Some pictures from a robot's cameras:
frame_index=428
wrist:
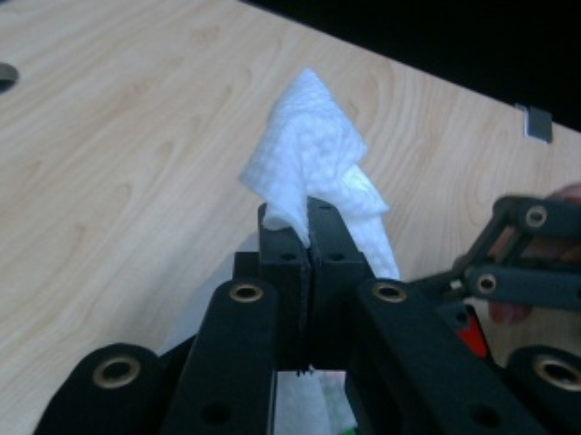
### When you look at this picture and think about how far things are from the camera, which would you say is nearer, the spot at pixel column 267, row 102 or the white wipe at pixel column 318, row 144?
The white wipe at pixel column 318, row 144

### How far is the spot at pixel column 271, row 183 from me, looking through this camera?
Around 100 mm

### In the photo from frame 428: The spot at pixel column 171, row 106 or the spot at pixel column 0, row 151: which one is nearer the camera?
The spot at pixel column 0, row 151

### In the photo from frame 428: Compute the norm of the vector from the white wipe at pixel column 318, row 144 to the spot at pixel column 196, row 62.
Around 280 mm

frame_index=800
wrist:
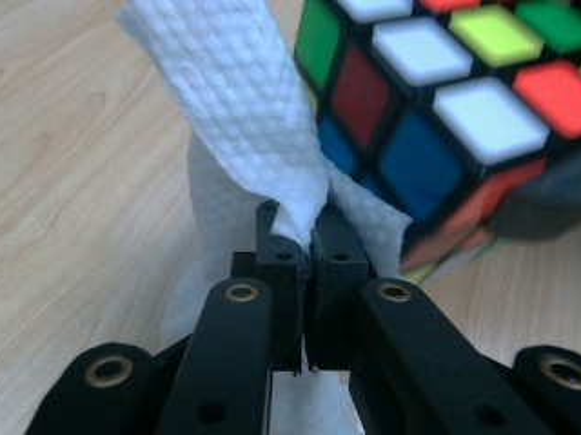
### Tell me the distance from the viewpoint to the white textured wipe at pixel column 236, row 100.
Around 83 mm

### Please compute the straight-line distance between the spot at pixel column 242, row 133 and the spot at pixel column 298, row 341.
Around 45 mm

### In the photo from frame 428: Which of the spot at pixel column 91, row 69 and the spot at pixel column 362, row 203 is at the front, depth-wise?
The spot at pixel column 362, row 203

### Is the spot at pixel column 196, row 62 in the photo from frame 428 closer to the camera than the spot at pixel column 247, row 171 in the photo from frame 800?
No

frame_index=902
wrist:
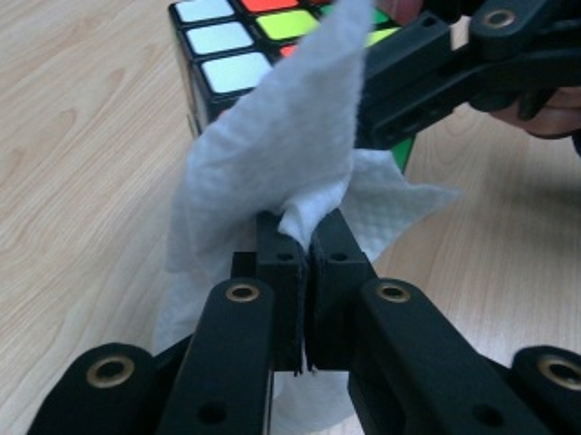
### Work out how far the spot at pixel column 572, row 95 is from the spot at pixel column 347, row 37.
Around 113 mm

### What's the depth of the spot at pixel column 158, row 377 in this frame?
Around 59 mm

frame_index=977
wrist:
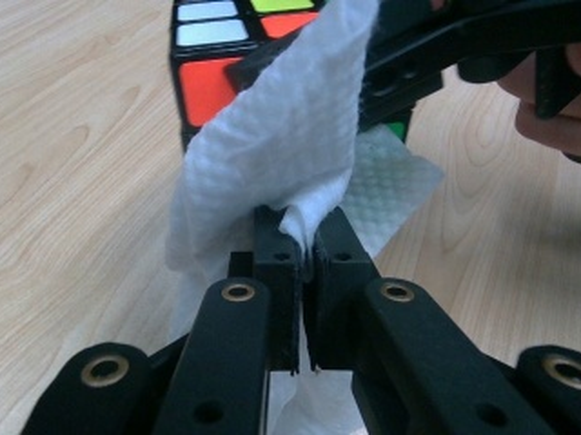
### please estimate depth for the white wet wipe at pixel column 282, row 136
Around 76 mm

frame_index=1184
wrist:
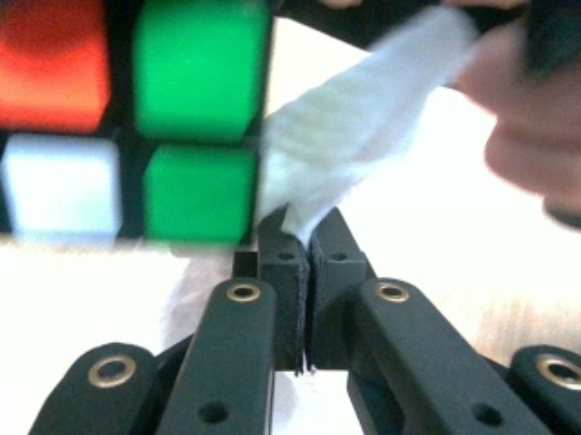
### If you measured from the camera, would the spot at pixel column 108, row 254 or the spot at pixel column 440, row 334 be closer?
The spot at pixel column 440, row 334

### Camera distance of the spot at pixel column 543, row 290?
Around 224 mm

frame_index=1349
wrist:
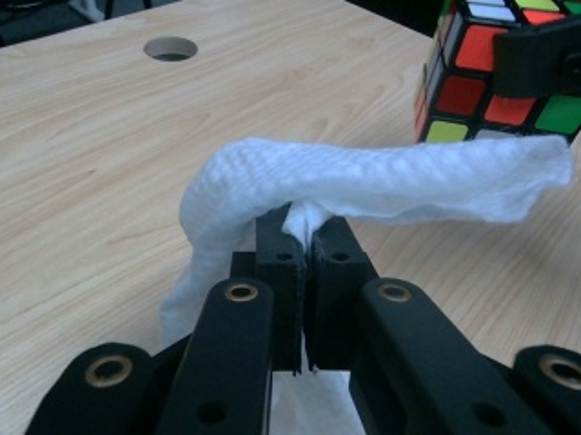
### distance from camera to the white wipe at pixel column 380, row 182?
Around 99 mm

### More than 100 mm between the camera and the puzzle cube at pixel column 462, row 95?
Yes

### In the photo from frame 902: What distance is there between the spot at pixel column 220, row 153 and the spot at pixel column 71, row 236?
Around 149 mm

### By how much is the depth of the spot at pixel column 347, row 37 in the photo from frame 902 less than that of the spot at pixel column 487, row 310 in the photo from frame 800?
125 mm

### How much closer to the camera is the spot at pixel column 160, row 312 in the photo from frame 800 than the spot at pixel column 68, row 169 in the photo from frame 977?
52 mm

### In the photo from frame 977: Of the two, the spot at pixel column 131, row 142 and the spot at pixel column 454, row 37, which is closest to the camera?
The spot at pixel column 454, row 37

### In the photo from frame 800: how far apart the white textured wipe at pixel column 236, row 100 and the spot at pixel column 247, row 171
Around 16 mm

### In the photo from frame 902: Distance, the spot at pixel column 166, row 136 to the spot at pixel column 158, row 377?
Around 199 mm

